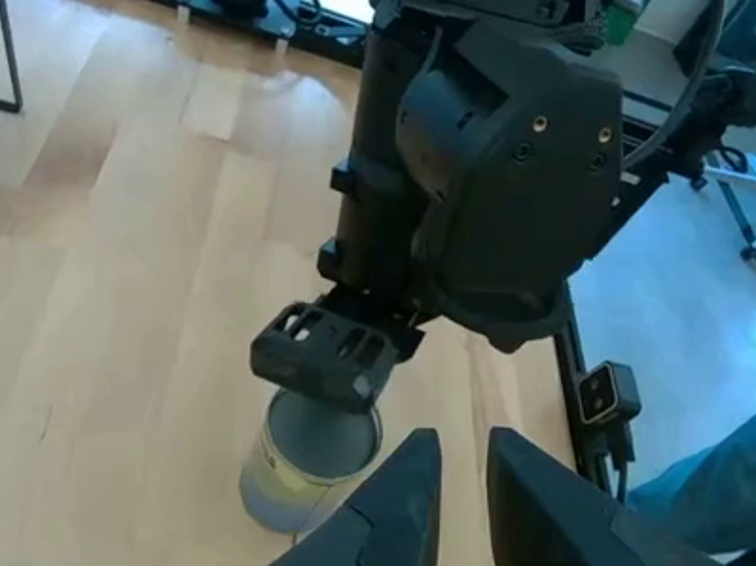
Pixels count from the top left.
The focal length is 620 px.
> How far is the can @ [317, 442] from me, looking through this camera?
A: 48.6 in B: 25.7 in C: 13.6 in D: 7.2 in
C
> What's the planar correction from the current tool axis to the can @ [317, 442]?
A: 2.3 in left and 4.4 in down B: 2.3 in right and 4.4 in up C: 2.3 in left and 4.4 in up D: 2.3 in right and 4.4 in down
A
